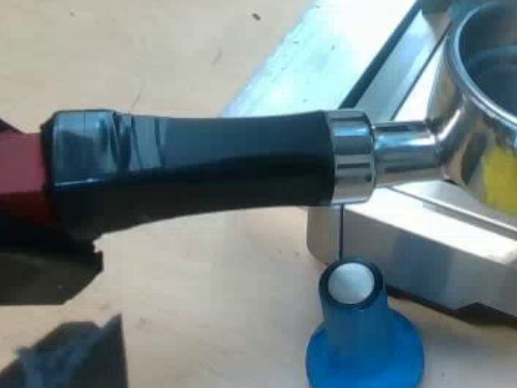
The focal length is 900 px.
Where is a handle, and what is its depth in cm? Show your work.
Location: (122, 170)
Opposite edges: (49, 174), (333, 174)
Size in pixels = 333 - 49 = 284 px
True size ≈ 7.0 cm
Distance = focal length × true size / size in pixels = 900 × 7.0 / 284 = 22.2 cm
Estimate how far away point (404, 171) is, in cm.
24.7
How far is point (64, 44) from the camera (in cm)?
54.3
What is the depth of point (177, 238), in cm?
44.3
